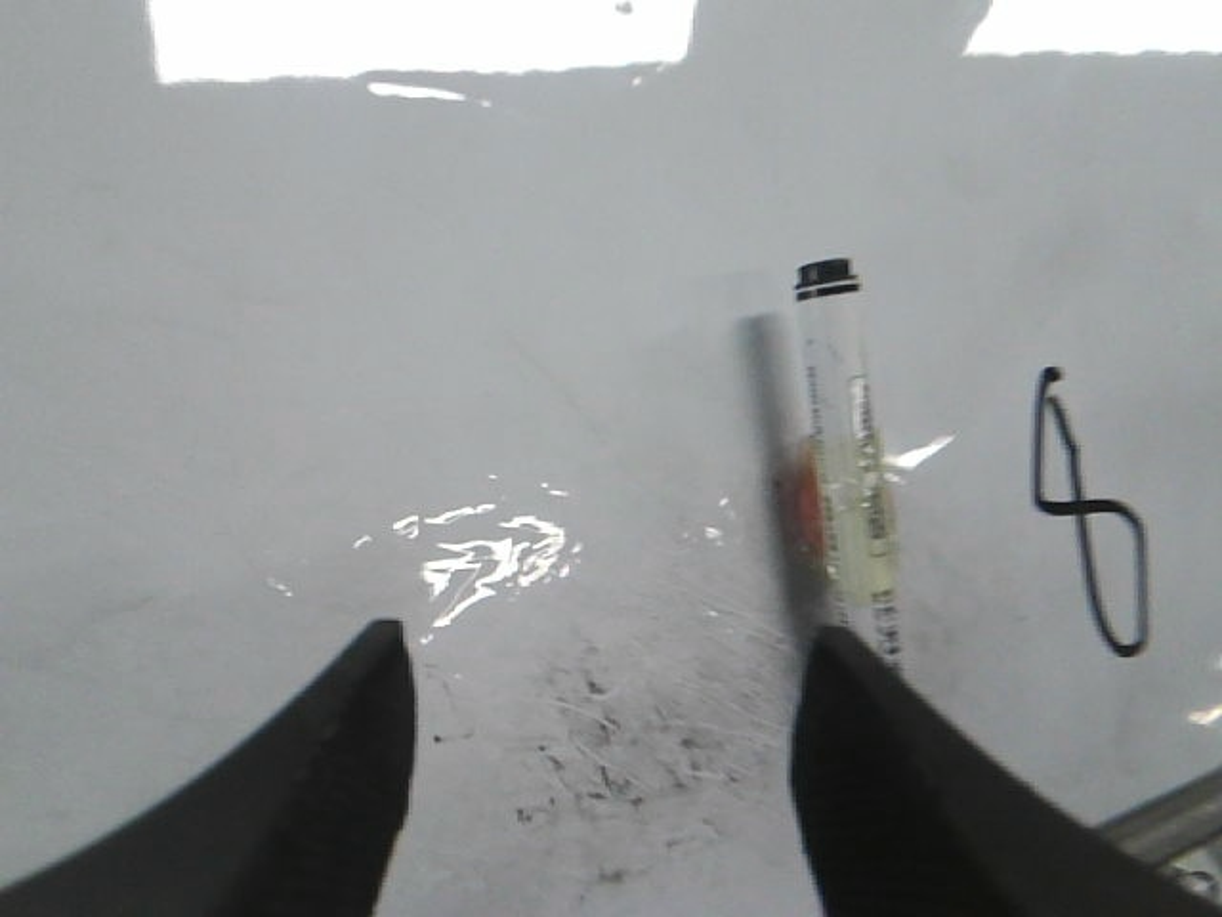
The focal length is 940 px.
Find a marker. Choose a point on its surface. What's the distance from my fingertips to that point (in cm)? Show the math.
Where the fingertips would meet: at (609, 687), depth ≈ 11.6 cm
Marker: at (854, 549), depth ≈ 23.5 cm
Ahead = object depth - fingertip depth = 23.5 - 11.6 = 11.9 cm
Right of the fingertips ≈ 6.1 cm
Down from the fingertips ≈ -0.1 cm
Total distance = √(ahead² + right² + down²) = √(11.9² + 6.1² + (-0.1)²) = 13.4 cm
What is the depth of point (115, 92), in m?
0.18
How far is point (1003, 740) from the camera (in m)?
0.28
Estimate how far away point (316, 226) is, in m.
0.20
